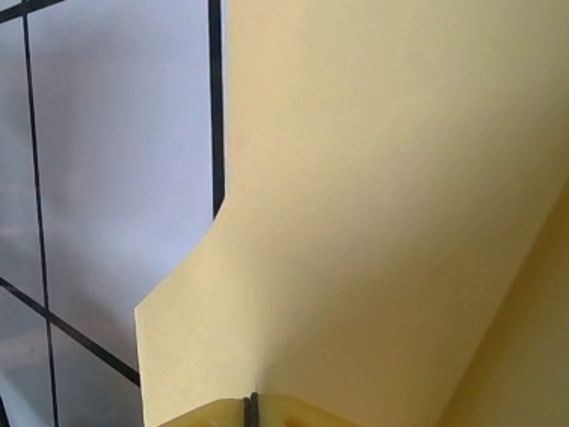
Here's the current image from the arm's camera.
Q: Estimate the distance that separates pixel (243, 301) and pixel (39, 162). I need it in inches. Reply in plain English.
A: In the real scene, pixel (243, 301) and pixel (39, 162) are separated by 4.6 in, point to point.
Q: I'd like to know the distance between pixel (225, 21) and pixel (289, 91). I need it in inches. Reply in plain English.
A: The distance from pixel (225, 21) to pixel (289, 91) is 1.2 in.
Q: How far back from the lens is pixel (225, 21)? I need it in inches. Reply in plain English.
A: The camera depth at pixel (225, 21) is 4.2 in.
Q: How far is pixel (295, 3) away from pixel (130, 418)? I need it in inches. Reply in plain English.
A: Between pixel (295, 3) and pixel (130, 418), the distance is 4.7 in.
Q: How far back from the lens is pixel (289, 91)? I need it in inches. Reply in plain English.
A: From where the picture was taken, pixel (289, 91) is about 3.3 in away.
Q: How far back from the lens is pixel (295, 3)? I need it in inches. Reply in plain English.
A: In camera coordinates, pixel (295, 3) has a depth of 3.5 in.
